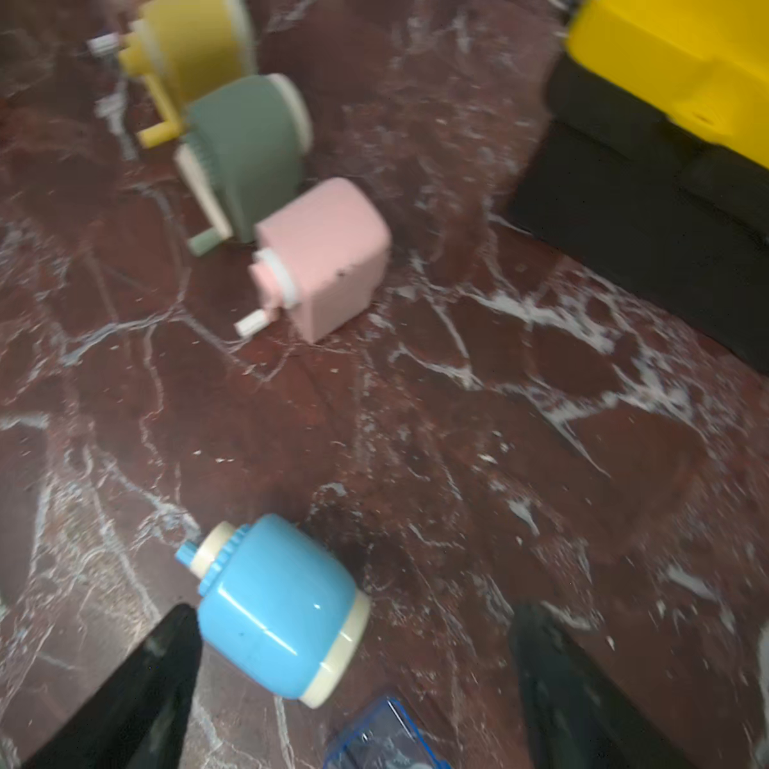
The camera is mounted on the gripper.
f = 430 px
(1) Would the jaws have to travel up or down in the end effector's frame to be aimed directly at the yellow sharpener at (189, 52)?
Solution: Up.
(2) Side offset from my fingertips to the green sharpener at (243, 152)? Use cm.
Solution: Left 6.9 centimeters.
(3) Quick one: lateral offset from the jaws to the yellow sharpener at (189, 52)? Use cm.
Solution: Left 11.2 centimeters.
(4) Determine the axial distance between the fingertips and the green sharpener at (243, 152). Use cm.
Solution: 22.6 centimeters.
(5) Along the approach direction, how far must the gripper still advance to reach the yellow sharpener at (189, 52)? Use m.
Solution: 0.281 meters.
